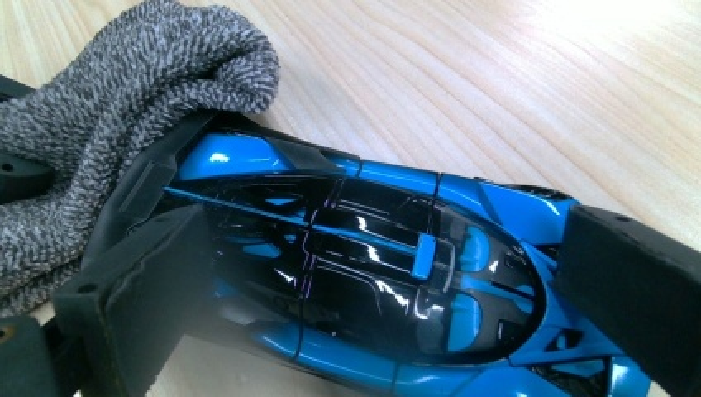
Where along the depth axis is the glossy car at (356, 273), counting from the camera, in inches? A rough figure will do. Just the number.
3
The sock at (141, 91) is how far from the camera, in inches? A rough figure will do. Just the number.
4
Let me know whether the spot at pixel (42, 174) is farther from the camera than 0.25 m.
no
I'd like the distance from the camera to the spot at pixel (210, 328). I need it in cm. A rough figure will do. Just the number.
9
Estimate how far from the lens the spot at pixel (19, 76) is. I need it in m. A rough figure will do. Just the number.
0.18
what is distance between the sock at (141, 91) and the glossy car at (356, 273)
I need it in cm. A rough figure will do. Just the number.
9
